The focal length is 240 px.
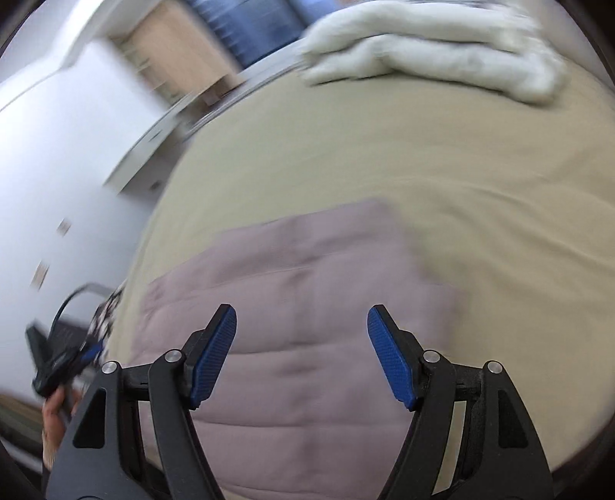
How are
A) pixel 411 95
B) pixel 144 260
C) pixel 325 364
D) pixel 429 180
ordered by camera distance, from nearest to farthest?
pixel 325 364
pixel 429 180
pixel 411 95
pixel 144 260

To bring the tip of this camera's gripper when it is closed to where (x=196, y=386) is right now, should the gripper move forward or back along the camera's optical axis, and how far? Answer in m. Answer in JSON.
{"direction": "back", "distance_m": 0.068}

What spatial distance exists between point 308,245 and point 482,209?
0.791 ft

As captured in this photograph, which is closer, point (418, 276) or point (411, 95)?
point (418, 276)

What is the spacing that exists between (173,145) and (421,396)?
2.722 meters

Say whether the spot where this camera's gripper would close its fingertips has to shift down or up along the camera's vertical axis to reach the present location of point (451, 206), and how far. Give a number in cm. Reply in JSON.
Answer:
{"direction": "up", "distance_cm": 8.5}

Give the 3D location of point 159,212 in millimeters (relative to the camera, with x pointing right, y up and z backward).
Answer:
(-568, 126, -831)

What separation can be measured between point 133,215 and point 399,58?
2297 mm

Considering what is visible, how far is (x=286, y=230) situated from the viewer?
1.127 ft

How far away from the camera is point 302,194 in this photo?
42.1cm

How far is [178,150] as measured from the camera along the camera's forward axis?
217.3cm

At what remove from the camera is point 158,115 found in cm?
185.4

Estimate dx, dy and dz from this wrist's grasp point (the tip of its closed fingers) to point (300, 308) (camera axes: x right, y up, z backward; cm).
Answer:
(0.1, -3.5, -12.3)

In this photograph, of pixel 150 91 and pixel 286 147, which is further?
pixel 150 91

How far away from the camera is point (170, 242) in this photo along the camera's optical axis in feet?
2.022

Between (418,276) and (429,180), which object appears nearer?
(418,276)

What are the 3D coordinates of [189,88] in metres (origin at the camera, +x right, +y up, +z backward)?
(-1.364, 1.938, -2.219)

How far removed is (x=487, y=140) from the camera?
10.69 inches

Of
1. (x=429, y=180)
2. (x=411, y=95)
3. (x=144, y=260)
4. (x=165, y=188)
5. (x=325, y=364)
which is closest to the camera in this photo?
(x=325, y=364)

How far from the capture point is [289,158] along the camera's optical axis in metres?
0.524

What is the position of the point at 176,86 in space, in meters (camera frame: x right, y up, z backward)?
(-1.542, 1.980, -2.149)

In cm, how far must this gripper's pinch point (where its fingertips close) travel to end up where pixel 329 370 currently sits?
11.5

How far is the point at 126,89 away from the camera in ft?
4.796

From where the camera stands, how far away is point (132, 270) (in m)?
0.692

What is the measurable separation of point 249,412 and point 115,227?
2.111m

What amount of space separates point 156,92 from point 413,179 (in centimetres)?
297.2

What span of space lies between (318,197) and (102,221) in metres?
2.028
